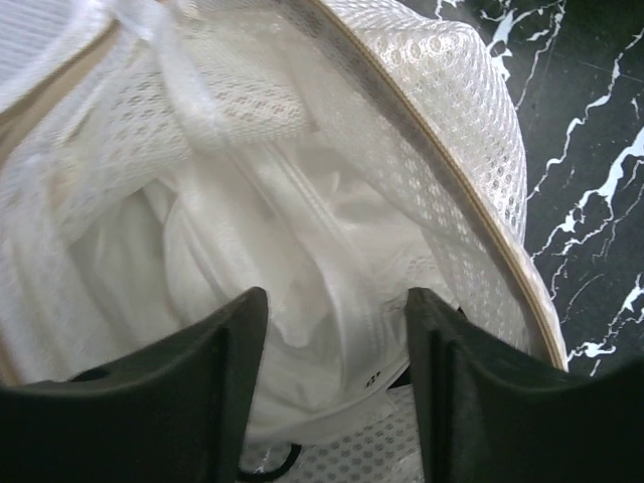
Relative to the camera, the point at column 556, row 375 sits at a depth of 0.070 m.
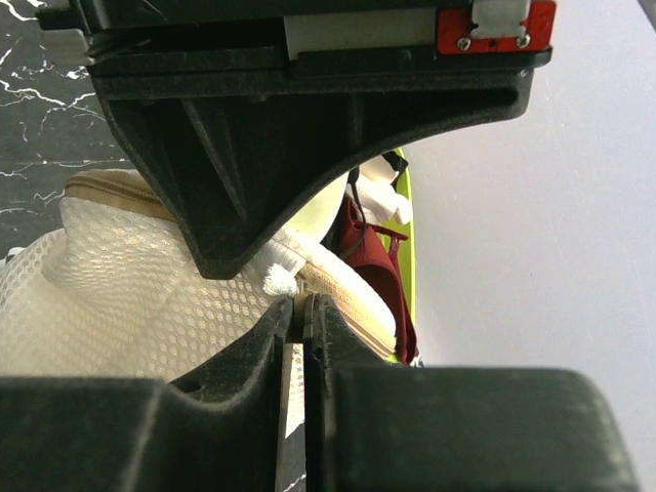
Relative to the camera, the point at column 76, row 42 sits at a depth of 0.084 m.
